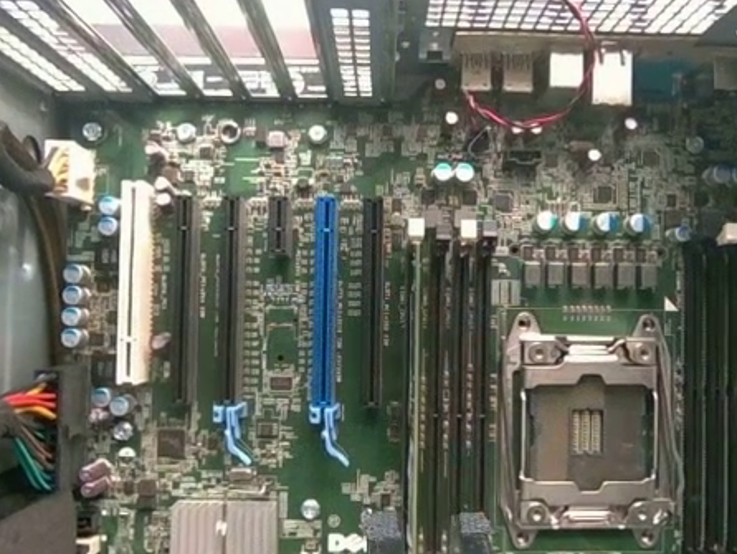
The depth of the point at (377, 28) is 21.4 cm.
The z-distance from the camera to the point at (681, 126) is 29.3 cm.
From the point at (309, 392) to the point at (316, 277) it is 5.1 cm.
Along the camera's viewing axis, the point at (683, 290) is 28.9 cm out.
